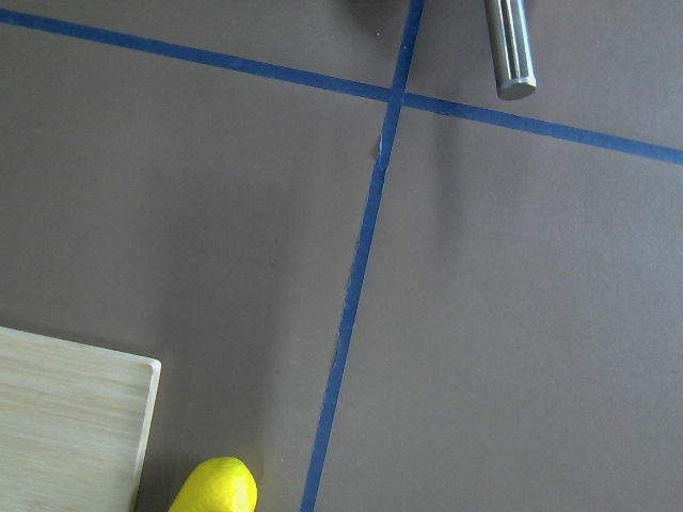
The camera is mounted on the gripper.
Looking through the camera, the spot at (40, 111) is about 366 millimeters away.
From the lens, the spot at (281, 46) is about 365 millimeters away.
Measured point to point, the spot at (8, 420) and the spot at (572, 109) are 474 millimeters apart.
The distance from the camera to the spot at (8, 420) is 360 millimeters.
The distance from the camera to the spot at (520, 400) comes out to 368 millimeters.
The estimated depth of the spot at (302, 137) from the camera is 365 millimeters.
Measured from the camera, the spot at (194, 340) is 368 millimeters away.
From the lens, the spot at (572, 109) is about 364 millimeters away.
